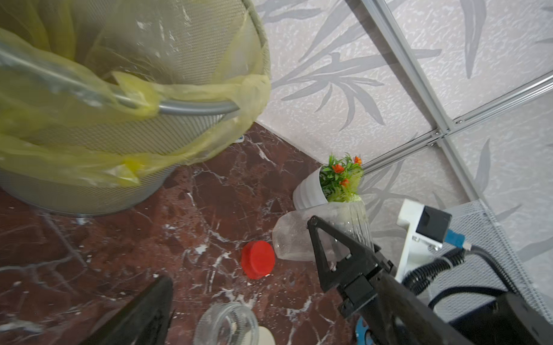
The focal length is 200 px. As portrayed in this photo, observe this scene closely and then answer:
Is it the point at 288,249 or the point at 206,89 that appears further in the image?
the point at 288,249

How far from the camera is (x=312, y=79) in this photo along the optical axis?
55.1cm

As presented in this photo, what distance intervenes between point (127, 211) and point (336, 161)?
45.5cm

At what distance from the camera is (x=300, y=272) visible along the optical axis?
50.8 cm

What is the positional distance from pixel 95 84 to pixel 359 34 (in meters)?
0.528

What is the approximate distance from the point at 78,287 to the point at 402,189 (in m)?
0.855

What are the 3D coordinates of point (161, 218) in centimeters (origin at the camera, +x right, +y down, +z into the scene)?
(-19.7, 7.4, 34.9)

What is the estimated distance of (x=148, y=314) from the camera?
0.239 ft

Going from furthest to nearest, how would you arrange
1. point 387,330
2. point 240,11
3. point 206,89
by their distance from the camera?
point 240,11, point 206,89, point 387,330

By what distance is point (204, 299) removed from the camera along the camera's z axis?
13.51 inches

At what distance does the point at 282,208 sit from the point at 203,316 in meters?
0.292

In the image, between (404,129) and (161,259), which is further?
(404,129)

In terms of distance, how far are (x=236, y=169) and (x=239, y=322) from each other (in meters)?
0.296

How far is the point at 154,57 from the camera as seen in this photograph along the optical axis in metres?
0.310

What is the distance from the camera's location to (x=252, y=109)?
152mm

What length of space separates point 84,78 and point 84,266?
11.46 inches

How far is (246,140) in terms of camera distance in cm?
56.2

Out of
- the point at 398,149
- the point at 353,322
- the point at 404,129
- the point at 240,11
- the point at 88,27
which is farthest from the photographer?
the point at 398,149

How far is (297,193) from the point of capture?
0.577 metres

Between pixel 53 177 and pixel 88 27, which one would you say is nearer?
pixel 53 177

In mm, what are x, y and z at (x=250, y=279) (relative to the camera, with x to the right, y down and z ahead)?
(-52, 205, 413)

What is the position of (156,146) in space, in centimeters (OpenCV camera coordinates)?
(-9.2, -1.9, 15.5)

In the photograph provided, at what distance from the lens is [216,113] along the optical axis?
0.134 meters
